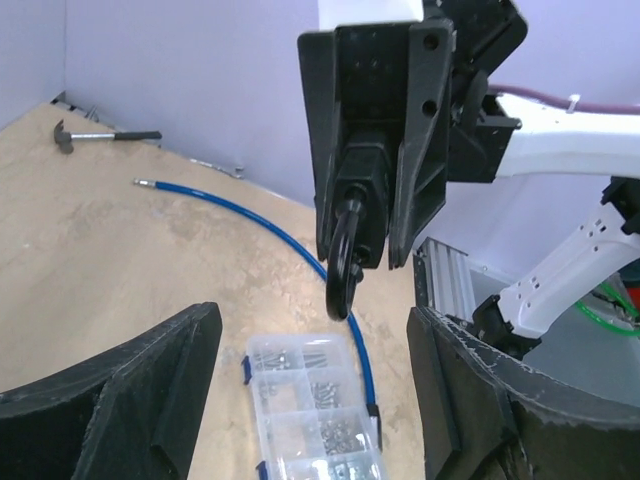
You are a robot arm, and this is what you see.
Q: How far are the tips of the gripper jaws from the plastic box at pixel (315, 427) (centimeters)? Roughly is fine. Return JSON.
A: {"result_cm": 38}
